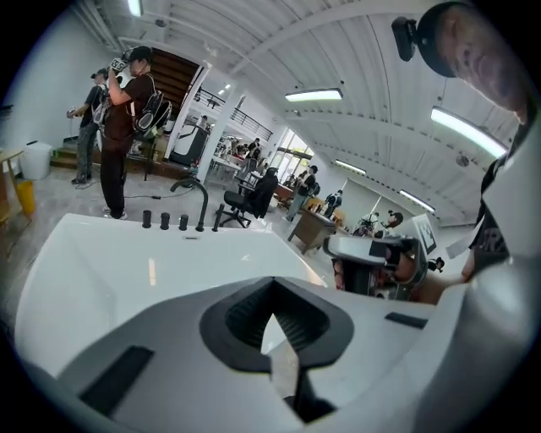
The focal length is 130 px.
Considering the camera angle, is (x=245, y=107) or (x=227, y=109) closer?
(x=227, y=109)

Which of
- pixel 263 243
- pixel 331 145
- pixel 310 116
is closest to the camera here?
pixel 263 243

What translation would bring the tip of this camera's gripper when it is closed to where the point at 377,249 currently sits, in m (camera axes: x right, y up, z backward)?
(0.119, 0.013, -0.014)

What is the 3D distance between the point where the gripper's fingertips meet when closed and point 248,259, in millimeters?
635

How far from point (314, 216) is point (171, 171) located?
9.459 feet

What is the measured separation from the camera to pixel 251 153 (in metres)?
3.43

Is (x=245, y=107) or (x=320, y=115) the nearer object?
(x=320, y=115)

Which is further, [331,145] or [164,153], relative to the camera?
[331,145]

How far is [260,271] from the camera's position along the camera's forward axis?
2.192 feet

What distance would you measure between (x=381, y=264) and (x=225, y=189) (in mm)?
3256

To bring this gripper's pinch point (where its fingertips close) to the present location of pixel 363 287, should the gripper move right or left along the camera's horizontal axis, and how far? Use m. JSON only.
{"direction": "right", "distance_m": 0.123}

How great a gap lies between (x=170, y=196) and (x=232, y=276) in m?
1.90

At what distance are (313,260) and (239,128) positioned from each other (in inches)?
260.29

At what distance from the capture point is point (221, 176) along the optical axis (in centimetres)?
291.2

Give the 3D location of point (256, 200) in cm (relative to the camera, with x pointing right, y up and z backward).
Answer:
(-19.6, 20.6, -174.9)

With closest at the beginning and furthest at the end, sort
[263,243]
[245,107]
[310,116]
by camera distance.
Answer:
[263,243], [310,116], [245,107]

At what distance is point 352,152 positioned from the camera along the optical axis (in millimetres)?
3072

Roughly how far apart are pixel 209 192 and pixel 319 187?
252.5 cm

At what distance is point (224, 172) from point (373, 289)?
3228 mm

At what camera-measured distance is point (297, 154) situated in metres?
4.35

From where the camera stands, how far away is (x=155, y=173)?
1.96 m

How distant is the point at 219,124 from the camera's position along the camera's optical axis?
2252 mm

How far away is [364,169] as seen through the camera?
333.9 cm

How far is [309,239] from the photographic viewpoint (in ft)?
6.82

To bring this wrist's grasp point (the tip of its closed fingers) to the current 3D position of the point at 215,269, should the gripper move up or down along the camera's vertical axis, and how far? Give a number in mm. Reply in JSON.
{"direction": "down", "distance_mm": 197}

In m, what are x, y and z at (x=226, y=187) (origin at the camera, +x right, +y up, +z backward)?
(-1.082, 0.705, -3.035)

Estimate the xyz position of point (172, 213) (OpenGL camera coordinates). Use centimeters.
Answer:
(-128.1, 2.9, -142.4)
